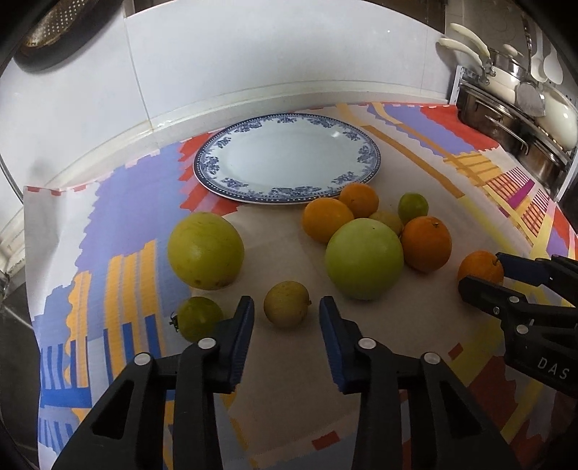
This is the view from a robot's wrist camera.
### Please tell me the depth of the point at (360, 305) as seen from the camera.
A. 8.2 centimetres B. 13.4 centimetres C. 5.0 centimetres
B

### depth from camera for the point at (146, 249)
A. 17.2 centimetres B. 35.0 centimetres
A

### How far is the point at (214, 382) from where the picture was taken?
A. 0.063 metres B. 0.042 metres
A

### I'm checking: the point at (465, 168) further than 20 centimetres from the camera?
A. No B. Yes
B

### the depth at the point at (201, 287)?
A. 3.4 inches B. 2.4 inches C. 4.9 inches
C

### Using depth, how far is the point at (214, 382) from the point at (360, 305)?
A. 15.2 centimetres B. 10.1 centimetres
B

